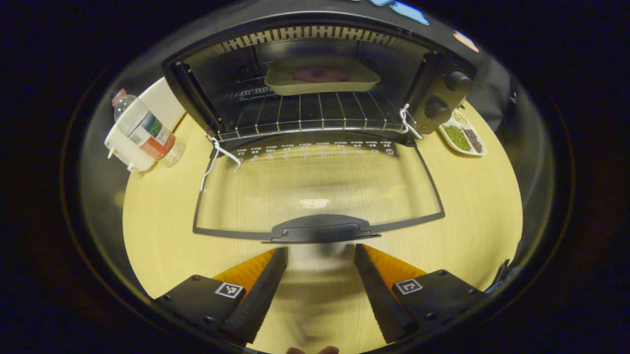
How far into the scene is pixel (360, 146), counting from the camera?
[A] 0.421 m
[B] 0.216 m
Answer: [B]
How far into the scene is pixel (310, 257), counting from the camera?
[A] 0.571 m
[B] 1.086 m
[C] 0.158 m
[D] 0.300 m
Answer: [C]
How far into the scene is pixel (321, 269), counting from the camera?
[A] 0.151 m
[B] 0.250 m
Answer: [A]
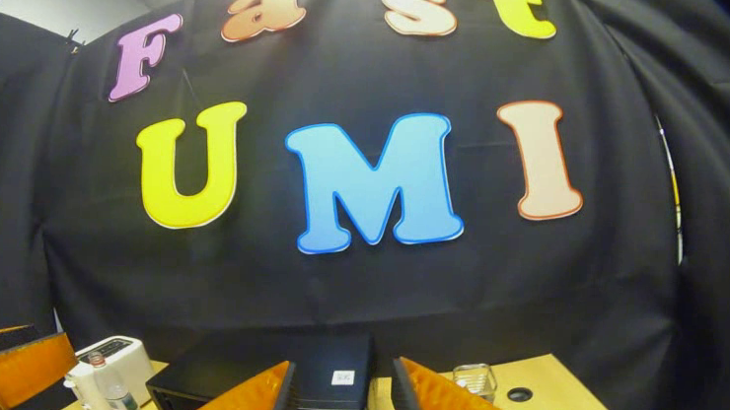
How far into the scene is the oven @ (237, 375), counting from the camera?
[A] 0.680 m
[B] 0.369 m
Answer: [B]
How far into the scene is the small bottle @ (116, 400), counting from the camera?
[A] 0.316 m
[B] 0.191 m
Answer: [A]
How far into the scene is pixel (264, 119), counting from the camera?
[A] 0.403 m
[B] 0.642 m
Answer: [B]
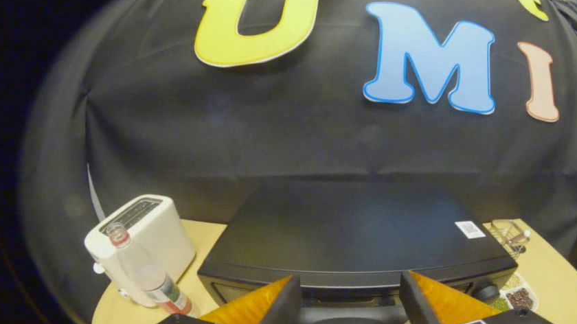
How far into the scene is the small white code sticker @ (470, 229), counting from the camera?
[A] 0.185 m
[B] 0.108 m
Answer: [A]
How far into the scene is the black electric oven @ (354, 239), counting from the camera?
[A] 0.044 m
[B] 0.096 m
[C] 0.211 m
Answer: [C]
How far into the scene is pixel (335, 205), counting from the camera?
[A] 0.454 m
[B] 0.289 m
Answer: [B]
